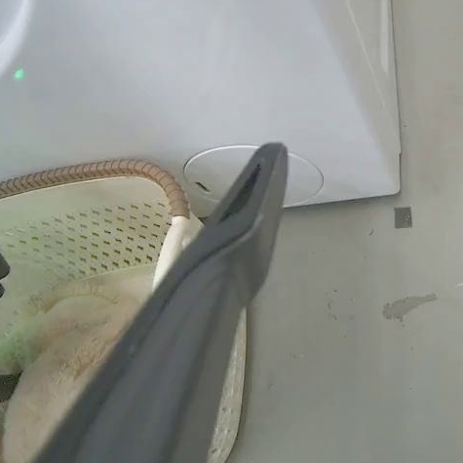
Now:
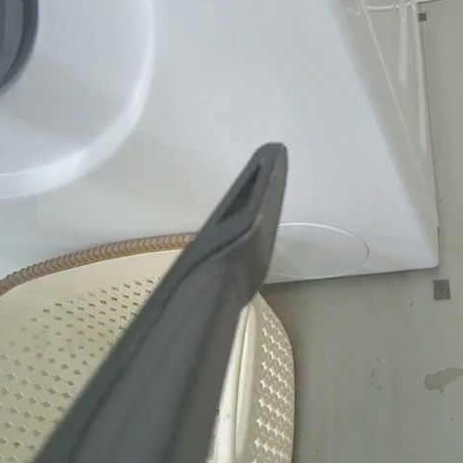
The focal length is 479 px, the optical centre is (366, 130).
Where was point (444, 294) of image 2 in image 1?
[406, 222]
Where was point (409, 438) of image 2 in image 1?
[367, 368]
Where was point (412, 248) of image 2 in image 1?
[372, 175]
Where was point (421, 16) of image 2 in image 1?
out of view
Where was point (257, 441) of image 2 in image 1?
hidden
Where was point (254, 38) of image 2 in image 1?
out of view
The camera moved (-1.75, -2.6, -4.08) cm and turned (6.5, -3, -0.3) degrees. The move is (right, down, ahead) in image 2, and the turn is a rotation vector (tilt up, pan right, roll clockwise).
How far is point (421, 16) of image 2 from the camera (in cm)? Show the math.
Match in image 1: out of view, so can't triangulate
Depth by eye ≈ 77.4 cm
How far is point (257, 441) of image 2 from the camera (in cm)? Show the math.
Match in image 1: hidden, so can't triangulate
Depth by eye ≈ 32.6 cm
